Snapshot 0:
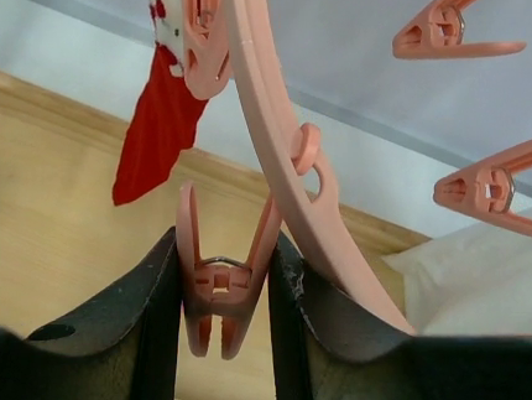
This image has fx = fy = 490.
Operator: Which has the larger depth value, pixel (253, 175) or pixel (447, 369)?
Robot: pixel (253, 175)
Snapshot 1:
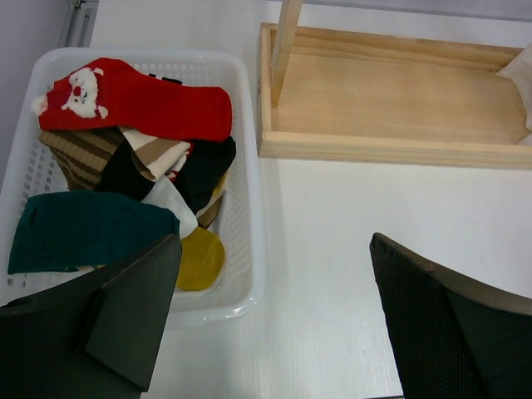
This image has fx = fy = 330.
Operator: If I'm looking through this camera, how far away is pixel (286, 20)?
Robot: 38.8cm
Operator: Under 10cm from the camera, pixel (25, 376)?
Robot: yes
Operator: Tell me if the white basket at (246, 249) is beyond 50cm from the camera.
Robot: no
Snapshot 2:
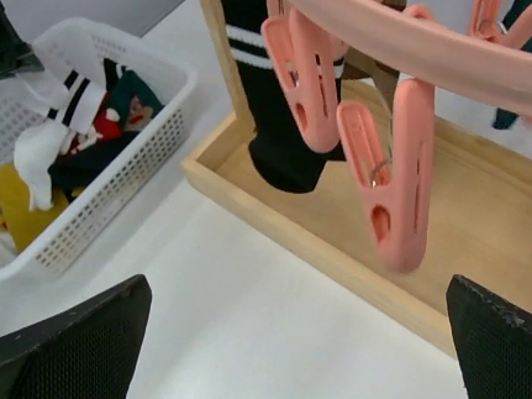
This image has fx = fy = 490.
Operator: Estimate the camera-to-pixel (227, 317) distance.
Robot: 54.7cm
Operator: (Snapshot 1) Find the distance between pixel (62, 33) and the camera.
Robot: 58.5cm
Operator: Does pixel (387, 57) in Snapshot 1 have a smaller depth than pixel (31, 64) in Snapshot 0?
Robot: no
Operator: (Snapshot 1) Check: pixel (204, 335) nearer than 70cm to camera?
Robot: yes
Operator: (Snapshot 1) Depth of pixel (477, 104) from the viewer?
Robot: 60.1cm
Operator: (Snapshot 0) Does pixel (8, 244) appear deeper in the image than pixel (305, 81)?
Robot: no
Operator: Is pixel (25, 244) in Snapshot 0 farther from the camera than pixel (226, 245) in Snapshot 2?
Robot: no
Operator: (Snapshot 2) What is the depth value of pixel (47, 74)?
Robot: 58.1cm
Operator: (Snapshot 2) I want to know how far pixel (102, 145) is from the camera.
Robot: 63.2cm
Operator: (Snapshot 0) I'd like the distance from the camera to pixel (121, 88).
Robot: 51.5cm
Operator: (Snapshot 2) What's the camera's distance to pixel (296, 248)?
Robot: 55.7cm
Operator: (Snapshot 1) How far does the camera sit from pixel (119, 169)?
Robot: 37.3cm
